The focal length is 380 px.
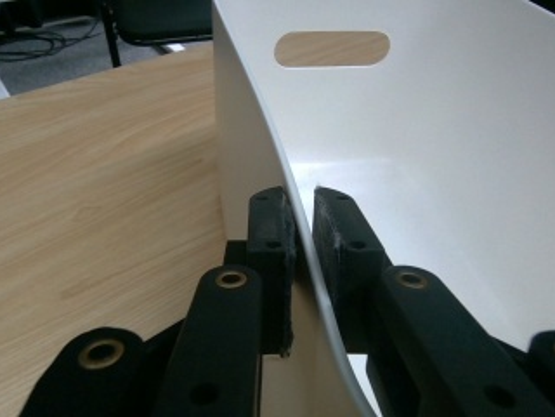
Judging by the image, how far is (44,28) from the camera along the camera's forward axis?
1.693m

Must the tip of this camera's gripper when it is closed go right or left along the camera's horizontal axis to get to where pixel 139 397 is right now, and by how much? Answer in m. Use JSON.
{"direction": "left", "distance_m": 0.027}

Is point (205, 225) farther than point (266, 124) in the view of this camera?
Yes

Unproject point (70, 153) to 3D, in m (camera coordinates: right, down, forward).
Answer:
(-0.176, -0.046, 0.310)

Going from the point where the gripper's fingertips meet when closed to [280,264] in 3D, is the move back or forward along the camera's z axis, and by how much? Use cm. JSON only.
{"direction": "back", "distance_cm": 3.5}

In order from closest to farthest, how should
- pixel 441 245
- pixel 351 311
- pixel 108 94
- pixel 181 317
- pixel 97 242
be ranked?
pixel 351 311
pixel 181 317
pixel 97 242
pixel 441 245
pixel 108 94

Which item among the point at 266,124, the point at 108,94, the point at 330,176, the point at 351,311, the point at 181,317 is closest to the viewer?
the point at 351,311

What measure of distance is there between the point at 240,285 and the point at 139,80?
0.391 m

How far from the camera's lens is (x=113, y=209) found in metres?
0.274

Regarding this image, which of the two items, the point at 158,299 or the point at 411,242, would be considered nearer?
the point at 158,299

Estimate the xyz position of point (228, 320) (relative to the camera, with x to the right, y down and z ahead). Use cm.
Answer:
(-0.8, 1.8, 6.1)

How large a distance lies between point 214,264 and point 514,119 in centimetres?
21.6

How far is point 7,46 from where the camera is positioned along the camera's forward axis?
62.10 inches

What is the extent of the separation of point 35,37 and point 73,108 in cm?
169.3

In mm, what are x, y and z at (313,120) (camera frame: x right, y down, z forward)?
(28, -70, 303)

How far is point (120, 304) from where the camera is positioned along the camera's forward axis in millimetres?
223

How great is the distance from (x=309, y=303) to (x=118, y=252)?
0.198m

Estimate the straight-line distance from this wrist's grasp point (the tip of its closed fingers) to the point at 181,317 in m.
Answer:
0.139

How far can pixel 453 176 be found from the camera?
288mm

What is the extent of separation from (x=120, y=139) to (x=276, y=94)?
0.148 metres

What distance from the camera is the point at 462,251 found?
0.887 feet

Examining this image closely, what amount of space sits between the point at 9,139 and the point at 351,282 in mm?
352

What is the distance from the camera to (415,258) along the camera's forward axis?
264 mm

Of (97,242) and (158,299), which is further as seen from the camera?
(97,242)

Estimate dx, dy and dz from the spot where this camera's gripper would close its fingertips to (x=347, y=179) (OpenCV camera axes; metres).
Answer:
(0.051, -0.030, 0.197)

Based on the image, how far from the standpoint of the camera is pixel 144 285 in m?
0.233

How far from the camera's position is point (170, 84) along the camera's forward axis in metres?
0.400
